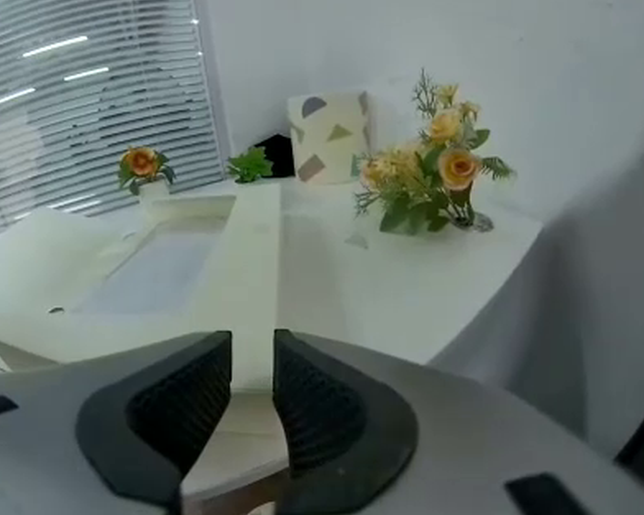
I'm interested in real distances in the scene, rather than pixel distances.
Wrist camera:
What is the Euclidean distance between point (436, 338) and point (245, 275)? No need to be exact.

about 154 millimetres

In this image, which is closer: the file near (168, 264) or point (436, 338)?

point (436, 338)

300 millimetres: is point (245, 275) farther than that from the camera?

no

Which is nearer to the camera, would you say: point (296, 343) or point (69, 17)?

point (296, 343)

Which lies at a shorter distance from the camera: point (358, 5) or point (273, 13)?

point (358, 5)

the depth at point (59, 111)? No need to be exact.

about 290 millimetres

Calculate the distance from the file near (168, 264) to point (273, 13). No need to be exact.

about 684 millimetres

